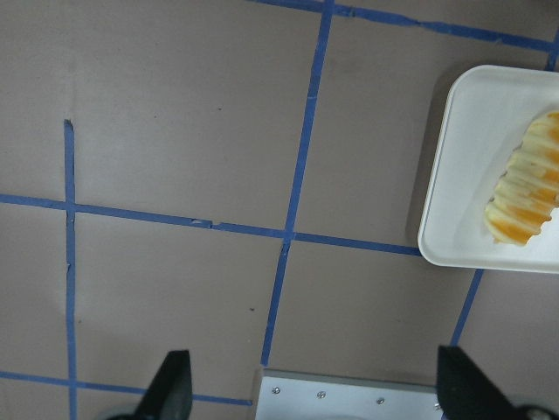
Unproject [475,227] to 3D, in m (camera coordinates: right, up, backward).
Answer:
(0.225, -0.020, -0.470)

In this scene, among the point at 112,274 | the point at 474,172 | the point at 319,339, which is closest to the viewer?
the point at 474,172

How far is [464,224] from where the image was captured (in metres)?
0.469

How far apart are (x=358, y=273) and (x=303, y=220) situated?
9.6 cm

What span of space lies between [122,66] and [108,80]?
20 mm

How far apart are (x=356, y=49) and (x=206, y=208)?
0.230 metres

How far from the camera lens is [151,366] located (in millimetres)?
525

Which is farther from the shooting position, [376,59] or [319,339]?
[319,339]

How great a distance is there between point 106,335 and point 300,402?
266 millimetres

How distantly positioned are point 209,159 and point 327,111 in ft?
0.447

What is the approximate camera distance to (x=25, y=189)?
0.444m

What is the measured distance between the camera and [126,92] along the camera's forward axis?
0.413m

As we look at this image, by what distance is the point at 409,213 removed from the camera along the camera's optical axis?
464mm

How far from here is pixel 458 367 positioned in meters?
0.129

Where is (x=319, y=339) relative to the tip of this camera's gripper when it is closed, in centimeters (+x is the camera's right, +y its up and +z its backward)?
(3.7, -10.8, -35.8)

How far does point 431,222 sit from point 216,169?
0.251m

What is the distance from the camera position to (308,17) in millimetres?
394

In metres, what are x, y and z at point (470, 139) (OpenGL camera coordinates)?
(0.203, 0.076, -0.437)

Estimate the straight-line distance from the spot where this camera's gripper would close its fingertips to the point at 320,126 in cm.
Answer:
30.8

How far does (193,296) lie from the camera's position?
1.617 feet

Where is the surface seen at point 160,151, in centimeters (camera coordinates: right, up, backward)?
(-12.9, 6.2, -43.4)

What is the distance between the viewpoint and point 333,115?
1.396 ft

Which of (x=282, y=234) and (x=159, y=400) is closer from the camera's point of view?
(x=159, y=400)

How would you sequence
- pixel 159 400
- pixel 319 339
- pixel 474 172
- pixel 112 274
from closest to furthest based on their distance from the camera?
pixel 159 400 < pixel 474 172 < pixel 112 274 < pixel 319 339

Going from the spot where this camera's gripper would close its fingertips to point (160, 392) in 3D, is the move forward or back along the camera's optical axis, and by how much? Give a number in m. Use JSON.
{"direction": "back", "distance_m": 0.044}

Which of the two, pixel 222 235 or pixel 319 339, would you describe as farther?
pixel 319 339

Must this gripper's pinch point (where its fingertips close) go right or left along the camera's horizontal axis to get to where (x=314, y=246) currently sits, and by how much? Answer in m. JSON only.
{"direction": "right", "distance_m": 0.027}
